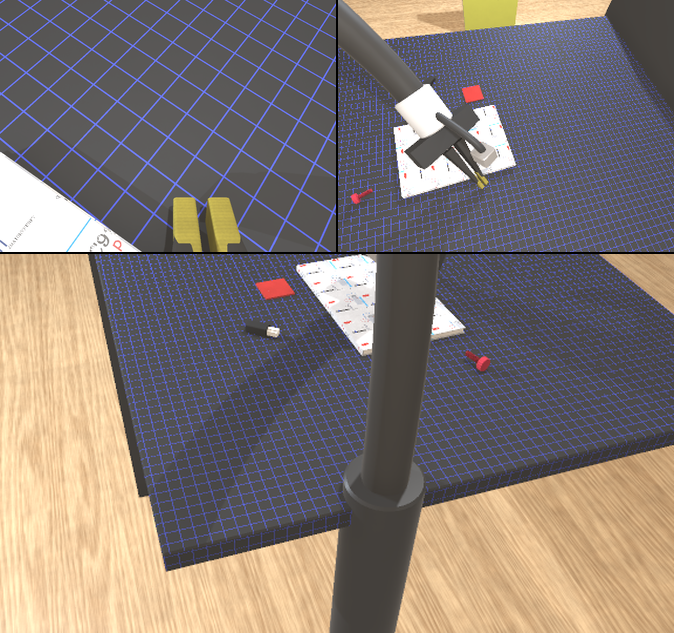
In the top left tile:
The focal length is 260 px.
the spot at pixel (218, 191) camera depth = 4.1 inches
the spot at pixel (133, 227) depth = 3.8 inches
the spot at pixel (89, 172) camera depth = 4.1 inches
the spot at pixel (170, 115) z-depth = 4.6 inches
